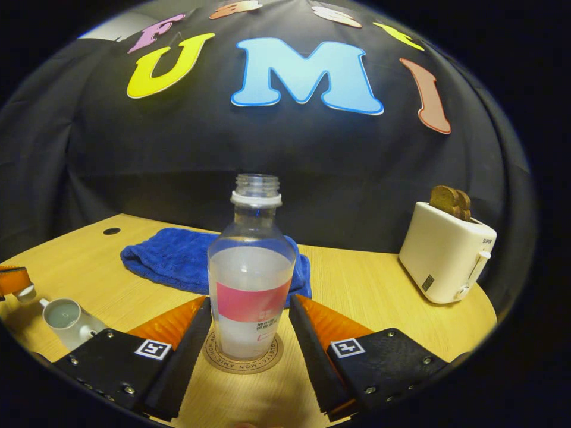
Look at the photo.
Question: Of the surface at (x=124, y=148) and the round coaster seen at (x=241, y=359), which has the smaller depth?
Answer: That would be the round coaster seen at (x=241, y=359).

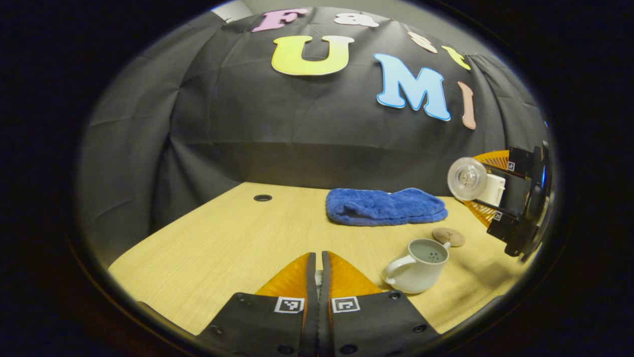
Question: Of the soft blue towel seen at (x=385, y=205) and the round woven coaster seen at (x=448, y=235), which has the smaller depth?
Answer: That would be the round woven coaster.

